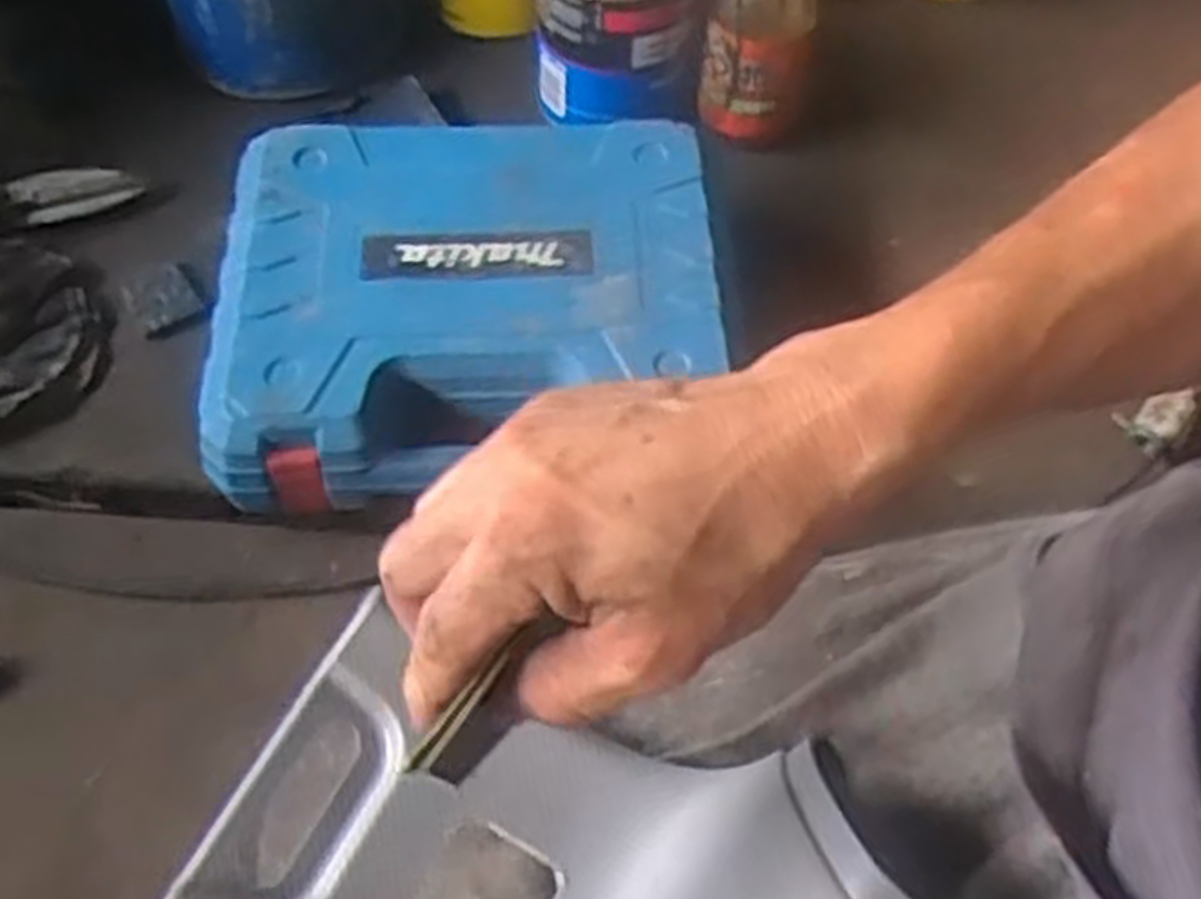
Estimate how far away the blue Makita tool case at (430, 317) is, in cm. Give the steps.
Edges: (207, 340), (729, 340)
True size ~ 29.8 cm
Size in the image = 729 - 207 = 522 px
Focal length ~ 1280 px
Distance = focal length * true size / size in the image = 1280 * 29.8 / 522 = 73.1 cm
